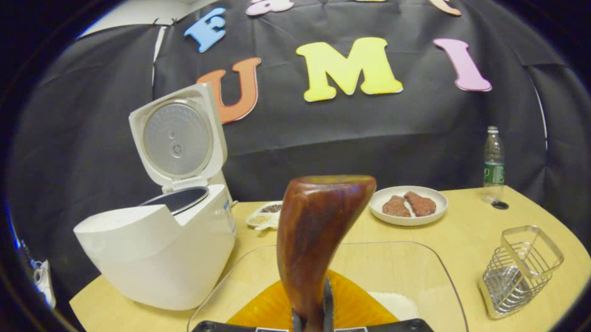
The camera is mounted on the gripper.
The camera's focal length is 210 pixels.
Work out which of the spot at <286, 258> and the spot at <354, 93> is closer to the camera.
the spot at <286, 258>
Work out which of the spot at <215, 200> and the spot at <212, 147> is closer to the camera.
the spot at <215, 200>
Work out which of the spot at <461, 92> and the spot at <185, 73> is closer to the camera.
the spot at <461, 92>
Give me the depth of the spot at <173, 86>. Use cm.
approximately 80.3 centimetres
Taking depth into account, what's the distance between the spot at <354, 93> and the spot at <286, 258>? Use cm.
approximately 70.6 centimetres
